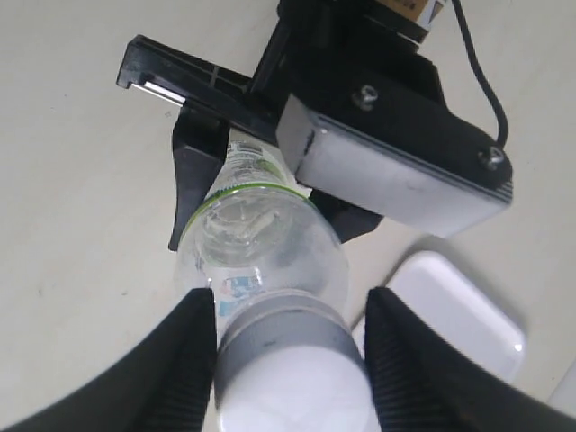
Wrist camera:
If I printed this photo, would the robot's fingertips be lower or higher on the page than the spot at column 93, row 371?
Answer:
higher
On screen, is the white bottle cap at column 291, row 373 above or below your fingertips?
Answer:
below
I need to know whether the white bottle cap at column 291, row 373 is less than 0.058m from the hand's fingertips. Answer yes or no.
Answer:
yes
